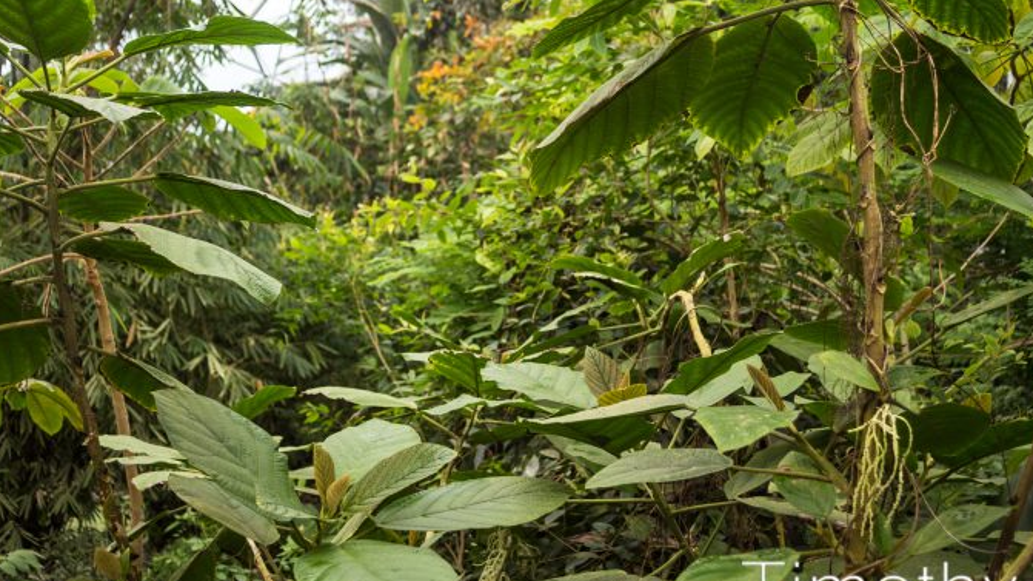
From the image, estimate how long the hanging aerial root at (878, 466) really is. ~0.17 m
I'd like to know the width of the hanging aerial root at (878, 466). ~0.06 m
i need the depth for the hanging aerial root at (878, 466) ~1.78 m
